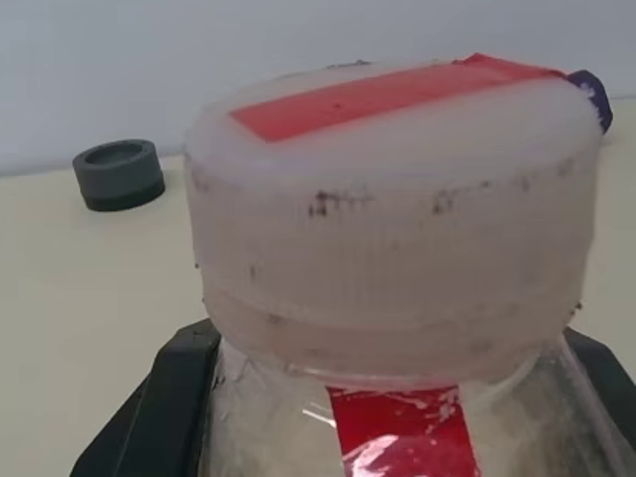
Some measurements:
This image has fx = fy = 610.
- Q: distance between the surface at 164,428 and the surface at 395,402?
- Approx. 0.025m.
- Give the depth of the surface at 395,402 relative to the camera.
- Approx. 0.064m.
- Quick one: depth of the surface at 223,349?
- Approx. 0.073m.
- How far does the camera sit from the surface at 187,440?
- Approx. 0.063m.
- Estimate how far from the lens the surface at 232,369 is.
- Approx. 0.070m.
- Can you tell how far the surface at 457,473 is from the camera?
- Approx. 0.059m.
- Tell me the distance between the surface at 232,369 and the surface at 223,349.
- Approx. 0.004m.
